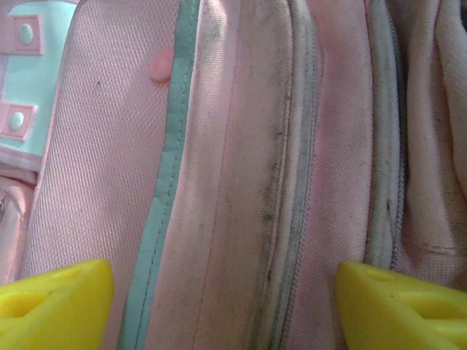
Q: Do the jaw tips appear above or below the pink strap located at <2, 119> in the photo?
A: The jaw tips appear below the pink strap located at <2, 119> in the photo.
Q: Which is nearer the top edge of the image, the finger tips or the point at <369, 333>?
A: The finger tips are nearer the top of the image than the point at <369, 333>.
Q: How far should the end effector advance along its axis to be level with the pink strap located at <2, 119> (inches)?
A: The pink strap located at <2, 119> lies ahead of the gripper tips, along the gripper axis, by 4.9 inches.
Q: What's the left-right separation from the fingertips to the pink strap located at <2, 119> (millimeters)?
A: Laterally, the pink strap located at <2, 119> lies away from the gripper tips by 146 millimeters to the left.
